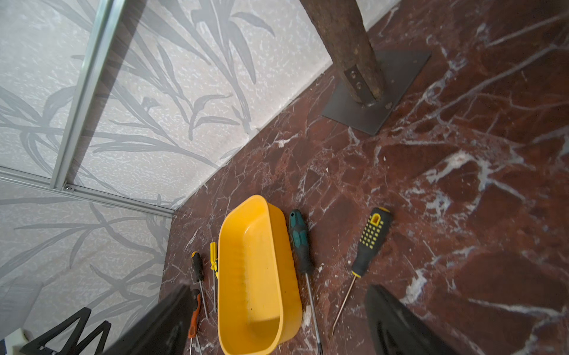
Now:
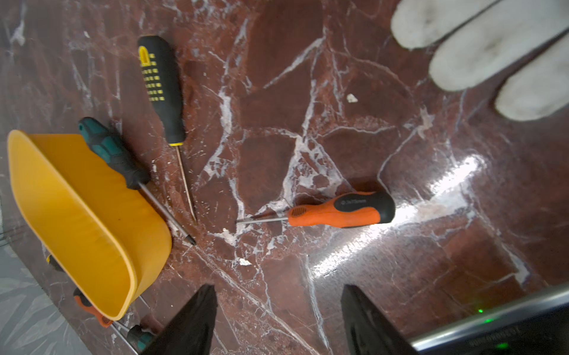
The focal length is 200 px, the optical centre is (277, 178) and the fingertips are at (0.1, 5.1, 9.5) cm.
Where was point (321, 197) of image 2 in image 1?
out of view
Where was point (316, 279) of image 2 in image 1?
out of view
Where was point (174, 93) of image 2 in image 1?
[379, 246]
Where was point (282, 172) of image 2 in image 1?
out of view
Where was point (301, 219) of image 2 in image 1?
out of view
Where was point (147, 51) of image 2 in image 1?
[380, 218]
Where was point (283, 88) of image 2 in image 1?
[492, 316]
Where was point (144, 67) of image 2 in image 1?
[372, 224]
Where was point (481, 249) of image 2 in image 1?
out of view
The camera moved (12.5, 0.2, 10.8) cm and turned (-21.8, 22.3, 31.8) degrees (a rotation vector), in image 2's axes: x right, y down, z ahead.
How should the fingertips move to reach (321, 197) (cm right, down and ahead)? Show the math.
In image 1: out of view, so can't triangulate
Depth by eye: about 18.1 cm
Right of the camera = (x - centre x) * depth / focal length = (321 - 277) * 18.1 / 200 = 4.0 cm
Down from the camera = (y - centre y) * depth / focal length = (197 - 178) * 18.1 / 200 = 1.7 cm
Offset = (right, down, depth) - fingertips = (4.0, 1.7, 18.1) - (0.1, 5.1, 9.5) = (3.9, -3.4, 8.6) cm
Would the fingertips close on that exact spot? no
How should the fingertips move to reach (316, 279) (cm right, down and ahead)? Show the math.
In image 1: out of view, so can't triangulate
Depth by eye: about 20.6 cm
Right of the camera: about 4.0 cm
Down from the camera: about 9.7 cm
Offset = (right, down, depth) - fingertips = (4.0, 9.7, 20.6) - (0.1, 5.1, 9.5) = (3.9, 4.6, 11.1) cm
Would the fingertips close on that exact spot? no
